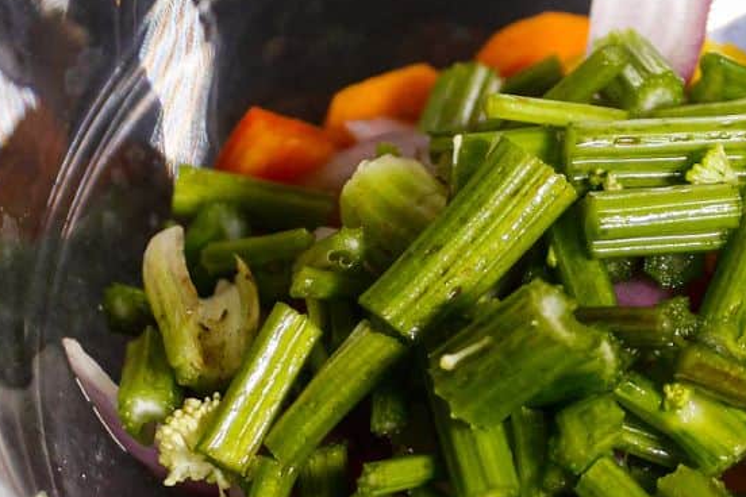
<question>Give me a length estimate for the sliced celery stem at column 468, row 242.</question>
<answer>1.0 inches</answer>
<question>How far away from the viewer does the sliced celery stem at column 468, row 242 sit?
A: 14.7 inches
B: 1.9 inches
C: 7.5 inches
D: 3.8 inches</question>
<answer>A</answer>
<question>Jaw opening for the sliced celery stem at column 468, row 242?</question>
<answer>0.4 inches</answer>
